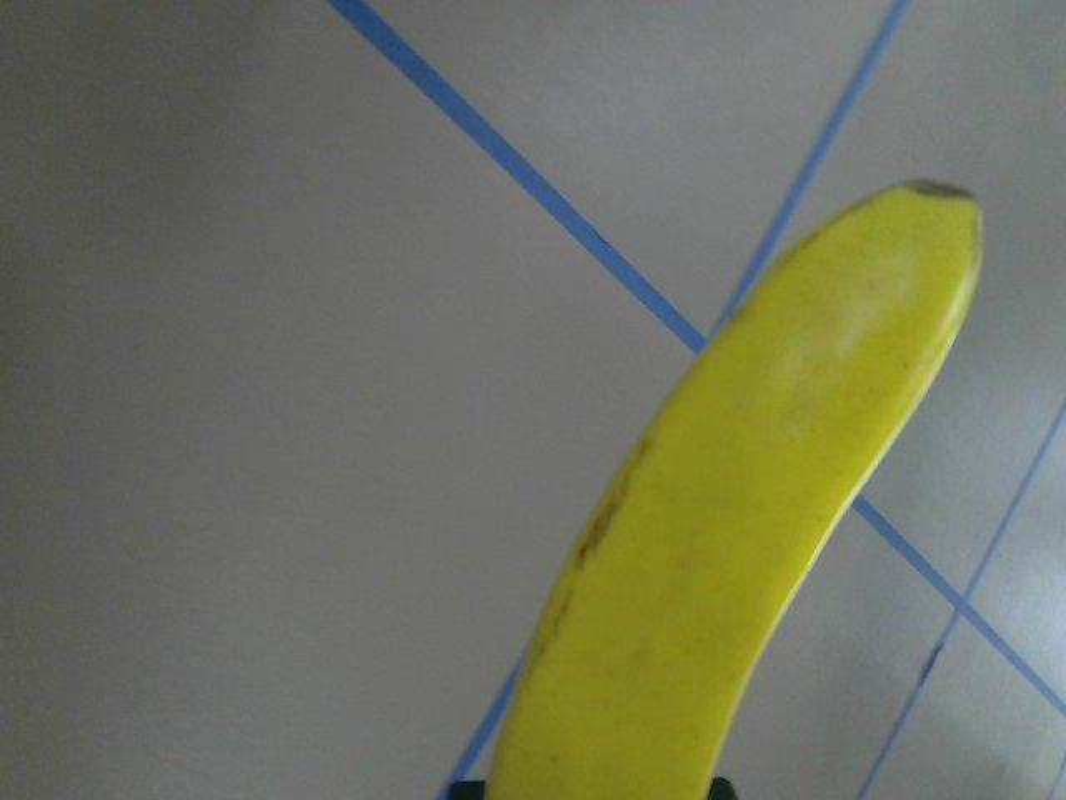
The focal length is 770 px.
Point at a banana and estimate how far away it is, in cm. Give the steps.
Position in the image: (705, 534)
Edges: (635, 446), (820, 547)
Size in pixels = sqrt((820 - 635)^2 + (547 - 446)^2) = 211 px
Physical size: about 3.0 cm
Distance = focal length * physical size / size in pixels = 770 * 3.0 / 211 = 10.9 cm
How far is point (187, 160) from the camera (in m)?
0.264
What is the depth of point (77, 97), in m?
0.243
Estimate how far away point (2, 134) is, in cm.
23.5
